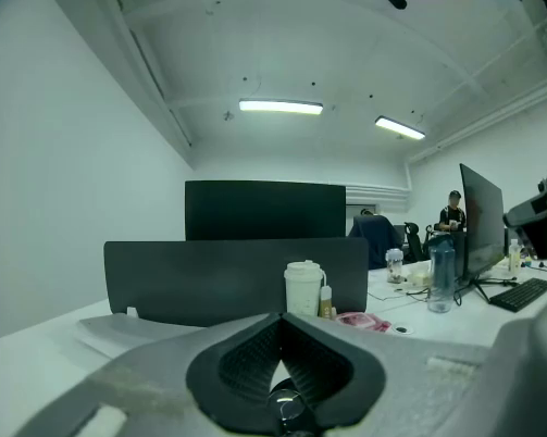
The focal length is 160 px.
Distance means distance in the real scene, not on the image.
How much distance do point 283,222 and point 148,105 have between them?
103.62 inches

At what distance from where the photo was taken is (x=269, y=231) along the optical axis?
0.568 meters

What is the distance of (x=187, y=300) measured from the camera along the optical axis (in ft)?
1.228

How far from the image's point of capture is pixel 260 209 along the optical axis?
0.567m

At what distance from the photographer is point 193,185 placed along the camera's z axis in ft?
1.760

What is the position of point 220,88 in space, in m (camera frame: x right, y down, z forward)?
(-0.858, -2.127, 2.234)

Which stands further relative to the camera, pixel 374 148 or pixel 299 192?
pixel 374 148

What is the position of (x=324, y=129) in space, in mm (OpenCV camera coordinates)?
(1050, -1849, 3117)

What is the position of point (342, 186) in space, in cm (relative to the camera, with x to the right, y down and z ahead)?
(27.3, -13.0, 62.4)

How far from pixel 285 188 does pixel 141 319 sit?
2.041 feet

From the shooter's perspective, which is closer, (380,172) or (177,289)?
(177,289)

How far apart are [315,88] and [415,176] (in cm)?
306.7

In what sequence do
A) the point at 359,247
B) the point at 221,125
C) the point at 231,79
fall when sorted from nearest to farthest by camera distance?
the point at 359,247 < the point at 231,79 < the point at 221,125

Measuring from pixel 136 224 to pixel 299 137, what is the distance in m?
3.334

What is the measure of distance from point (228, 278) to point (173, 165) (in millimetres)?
2744

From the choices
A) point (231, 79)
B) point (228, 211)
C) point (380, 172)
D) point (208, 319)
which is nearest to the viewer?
point (208, 319)

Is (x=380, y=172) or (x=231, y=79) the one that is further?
(x=380, y=172)

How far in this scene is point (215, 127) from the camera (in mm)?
3069

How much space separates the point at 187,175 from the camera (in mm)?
2991

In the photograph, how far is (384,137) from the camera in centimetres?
310.3

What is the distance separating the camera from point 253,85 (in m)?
2.220

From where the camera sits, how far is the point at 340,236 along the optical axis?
0.613 m

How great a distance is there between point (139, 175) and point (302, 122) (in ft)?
9.451
